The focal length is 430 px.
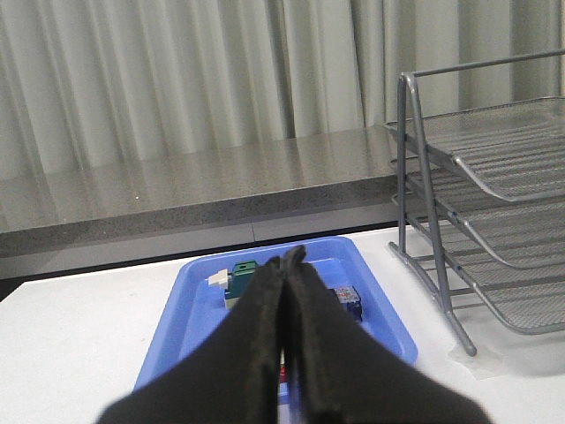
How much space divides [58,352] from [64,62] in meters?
0.940

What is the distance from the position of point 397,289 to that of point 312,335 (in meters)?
0.509

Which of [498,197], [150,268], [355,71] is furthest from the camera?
[355,71]

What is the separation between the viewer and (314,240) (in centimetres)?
67.1

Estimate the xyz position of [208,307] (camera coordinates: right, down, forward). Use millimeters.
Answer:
(-99, 154, 578)

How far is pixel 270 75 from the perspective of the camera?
1.258 meters

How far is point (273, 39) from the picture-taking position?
1.249 metres

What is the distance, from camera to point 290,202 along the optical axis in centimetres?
75.0

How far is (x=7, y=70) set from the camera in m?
1.219

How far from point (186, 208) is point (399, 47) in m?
0.831

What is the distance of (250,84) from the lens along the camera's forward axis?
1295 millimetres

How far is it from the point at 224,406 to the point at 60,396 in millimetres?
493

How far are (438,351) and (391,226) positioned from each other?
353mm

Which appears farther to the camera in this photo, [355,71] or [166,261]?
[355,71]

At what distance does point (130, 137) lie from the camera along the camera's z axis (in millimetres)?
1308

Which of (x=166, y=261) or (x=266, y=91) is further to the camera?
(x=266, y=91)

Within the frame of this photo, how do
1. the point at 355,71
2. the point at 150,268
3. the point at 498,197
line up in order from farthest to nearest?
the point at 355,71 > the point at 150,268 > the point at 498,197

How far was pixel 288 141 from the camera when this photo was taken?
1.257 m

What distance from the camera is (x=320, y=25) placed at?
1.208m

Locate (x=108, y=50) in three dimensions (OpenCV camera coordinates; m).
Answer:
(-0.494, -0.399, 1.231)

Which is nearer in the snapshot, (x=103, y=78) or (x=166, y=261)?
(x=166, y=261)

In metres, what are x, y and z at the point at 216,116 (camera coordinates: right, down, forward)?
(-0.202, -0.232, 1.316)

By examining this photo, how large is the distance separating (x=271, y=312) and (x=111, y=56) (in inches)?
51.52
